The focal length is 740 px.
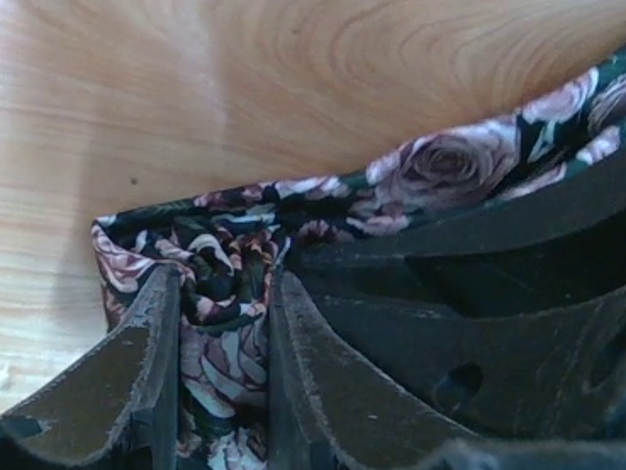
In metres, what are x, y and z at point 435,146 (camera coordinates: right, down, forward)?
(0.028, -0.021, 0.178)

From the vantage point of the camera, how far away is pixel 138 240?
0.164m

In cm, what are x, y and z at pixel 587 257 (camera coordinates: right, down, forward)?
(4.0, 0.3, 11.4)

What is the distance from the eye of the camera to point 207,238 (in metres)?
0.162

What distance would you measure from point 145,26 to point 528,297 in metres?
0.090

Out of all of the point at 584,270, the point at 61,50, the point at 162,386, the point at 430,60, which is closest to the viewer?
the point at 162,386

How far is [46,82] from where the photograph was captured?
0.479 feet

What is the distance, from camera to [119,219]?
165 mm

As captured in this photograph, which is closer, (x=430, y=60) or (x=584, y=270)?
(x=584, y=270)

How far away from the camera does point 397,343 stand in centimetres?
12.4

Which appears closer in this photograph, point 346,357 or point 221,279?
point 346,357

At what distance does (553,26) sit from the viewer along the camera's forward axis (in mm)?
176

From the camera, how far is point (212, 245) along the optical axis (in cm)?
16.2

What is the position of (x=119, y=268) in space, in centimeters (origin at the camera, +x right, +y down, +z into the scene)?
(-4.4, 0.8, 16.3)

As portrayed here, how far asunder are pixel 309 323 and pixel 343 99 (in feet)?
0.236

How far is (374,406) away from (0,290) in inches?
4.62

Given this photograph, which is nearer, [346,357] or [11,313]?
[346,357]

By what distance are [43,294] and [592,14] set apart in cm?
14.7

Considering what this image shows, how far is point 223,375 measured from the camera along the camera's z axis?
148 millimetres

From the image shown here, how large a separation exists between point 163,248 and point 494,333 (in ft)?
0.265

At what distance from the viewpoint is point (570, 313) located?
3.78 inches

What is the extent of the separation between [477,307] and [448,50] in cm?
6.4

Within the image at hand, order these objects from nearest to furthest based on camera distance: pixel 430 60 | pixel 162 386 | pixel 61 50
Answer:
1. pixel 162 386
2. pixel 61 50
3. pixel 430 60
